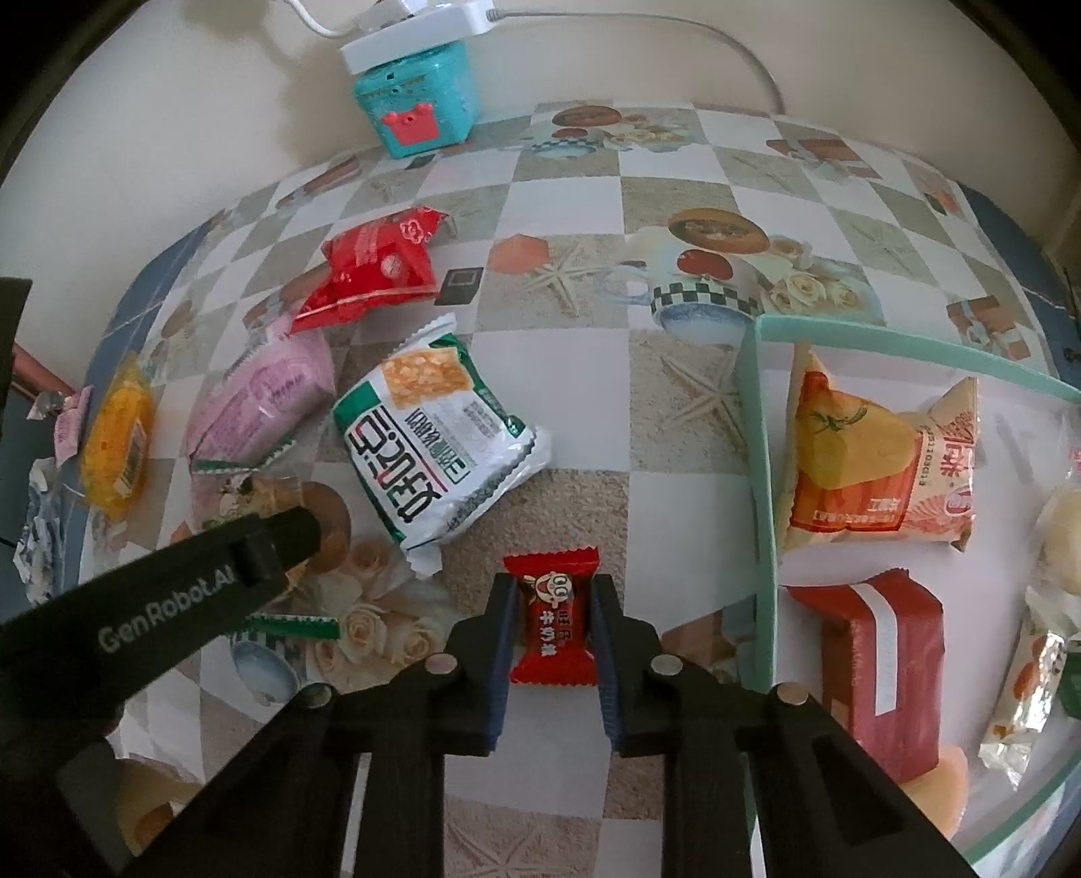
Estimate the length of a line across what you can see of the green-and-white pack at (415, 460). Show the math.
Actual size ≈ 5.1 cm
Edges: (369, 497), (494, 397)
Size in the image = √((494 - 369)² + (497 - 397)²) = 160 px
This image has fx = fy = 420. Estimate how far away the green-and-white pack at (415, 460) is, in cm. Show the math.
Depth = focal length · actual size / size in the image = 420 · 5.1 / 160 = 13.4 cm
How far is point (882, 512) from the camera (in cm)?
9.2
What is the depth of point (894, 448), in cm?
8.7
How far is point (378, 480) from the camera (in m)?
0.124
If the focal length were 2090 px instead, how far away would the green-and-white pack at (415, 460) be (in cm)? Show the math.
Depth = focal length · actual size / size in the image = 2090 · 5.1 / 160 = 66.6 cm
